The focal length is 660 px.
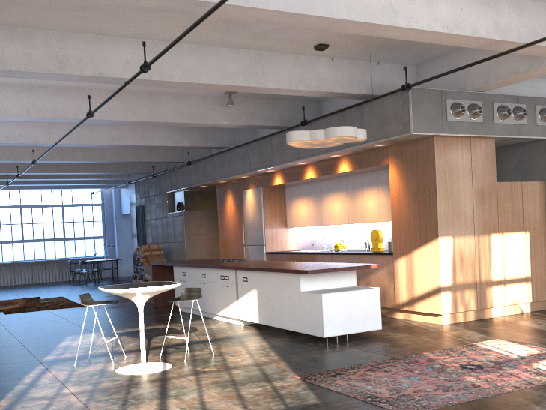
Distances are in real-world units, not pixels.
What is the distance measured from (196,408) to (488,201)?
19.9ft

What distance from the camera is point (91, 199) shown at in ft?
88.5

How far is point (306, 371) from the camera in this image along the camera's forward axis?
22.2ft

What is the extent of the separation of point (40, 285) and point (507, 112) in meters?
19.1

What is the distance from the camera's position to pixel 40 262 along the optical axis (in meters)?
25.8

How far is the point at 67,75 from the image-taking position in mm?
8188

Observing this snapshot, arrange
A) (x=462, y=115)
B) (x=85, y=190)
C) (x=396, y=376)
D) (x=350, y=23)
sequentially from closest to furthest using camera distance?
(x=396, y=376), (x=350, y=23), (x=462, y=115), (x=85, y=190)

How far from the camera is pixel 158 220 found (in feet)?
63.2

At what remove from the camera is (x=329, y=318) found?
27.1 ft

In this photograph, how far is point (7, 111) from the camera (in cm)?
1056

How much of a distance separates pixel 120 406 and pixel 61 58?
4379 millimetres

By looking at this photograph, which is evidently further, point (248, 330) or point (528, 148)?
point (528, 148)

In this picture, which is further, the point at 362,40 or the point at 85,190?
the point at 85,190

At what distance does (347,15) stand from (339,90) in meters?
3.40

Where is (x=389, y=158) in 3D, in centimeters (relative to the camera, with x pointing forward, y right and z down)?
(1037, 181, -72)

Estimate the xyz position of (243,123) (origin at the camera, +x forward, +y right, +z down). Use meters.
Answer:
(12.39, -0.55, -1.49)

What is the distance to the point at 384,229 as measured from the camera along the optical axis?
11.8m

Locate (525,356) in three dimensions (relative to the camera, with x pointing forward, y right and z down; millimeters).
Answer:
(6783, 2651, 1585)

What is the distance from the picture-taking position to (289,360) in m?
7.43

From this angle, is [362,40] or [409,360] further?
[362,40]

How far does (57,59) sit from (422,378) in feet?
18.2

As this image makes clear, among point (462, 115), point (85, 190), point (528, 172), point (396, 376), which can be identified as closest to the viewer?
point (396, 376)

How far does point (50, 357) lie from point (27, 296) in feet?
37.5
